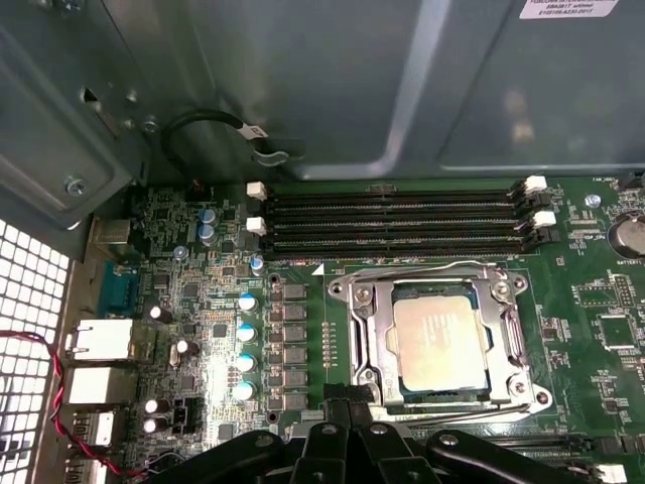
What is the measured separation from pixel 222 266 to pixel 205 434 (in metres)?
0.080

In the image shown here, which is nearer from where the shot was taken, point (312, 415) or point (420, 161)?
point (312, 415)

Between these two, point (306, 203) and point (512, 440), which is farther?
point (306, 203)

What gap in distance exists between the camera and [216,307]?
20.1 cm

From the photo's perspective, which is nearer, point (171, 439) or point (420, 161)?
point (171, 439)

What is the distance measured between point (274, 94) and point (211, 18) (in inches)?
1.62

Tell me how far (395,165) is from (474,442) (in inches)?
5.84

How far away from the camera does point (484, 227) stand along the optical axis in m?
0.214

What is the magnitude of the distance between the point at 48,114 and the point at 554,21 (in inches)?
6.72

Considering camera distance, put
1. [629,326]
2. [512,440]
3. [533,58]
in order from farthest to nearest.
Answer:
[629,326], [512,440], [533,58]

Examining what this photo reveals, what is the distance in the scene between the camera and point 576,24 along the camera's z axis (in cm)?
13.6

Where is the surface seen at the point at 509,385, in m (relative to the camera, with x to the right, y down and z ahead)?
(0.086, 0.064, 0.182)

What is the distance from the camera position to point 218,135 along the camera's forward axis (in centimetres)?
18.7

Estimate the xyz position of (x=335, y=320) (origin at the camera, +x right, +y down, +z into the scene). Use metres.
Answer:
(0.006, 0.036, 0.199)

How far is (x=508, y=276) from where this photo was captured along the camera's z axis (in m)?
0.202

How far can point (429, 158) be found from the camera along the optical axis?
0.697ft

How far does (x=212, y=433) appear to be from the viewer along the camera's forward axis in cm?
18.1

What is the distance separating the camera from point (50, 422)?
0.502 feet

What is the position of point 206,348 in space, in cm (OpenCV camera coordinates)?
(-5.7, 4.9, 19.4)

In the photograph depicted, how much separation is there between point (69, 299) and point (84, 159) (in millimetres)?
62

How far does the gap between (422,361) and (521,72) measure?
12.9 cm

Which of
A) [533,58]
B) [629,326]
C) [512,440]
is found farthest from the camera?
[629,326]

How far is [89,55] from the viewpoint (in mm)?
135
